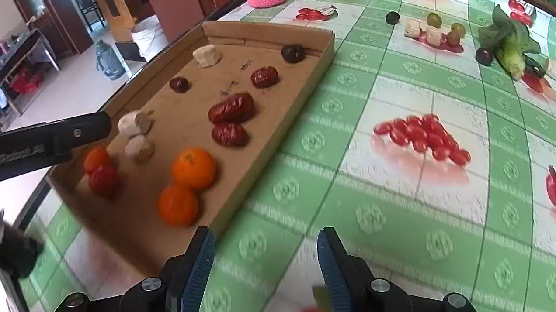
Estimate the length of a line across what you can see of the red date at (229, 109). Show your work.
Real span ≈ 4.4 cm
Opposite edges: (208, 113), (255, 105)
Span in the image = √((255 − 208)² + (113 − 105)²) = 48 px
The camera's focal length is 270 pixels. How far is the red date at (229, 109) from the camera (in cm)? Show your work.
Distance = focal length × real span ÷ span in the image = 270 × 4.4 ÷ 48 = 24.8 cm
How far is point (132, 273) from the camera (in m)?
0.185
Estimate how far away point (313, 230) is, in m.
0.183
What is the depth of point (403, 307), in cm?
6.3
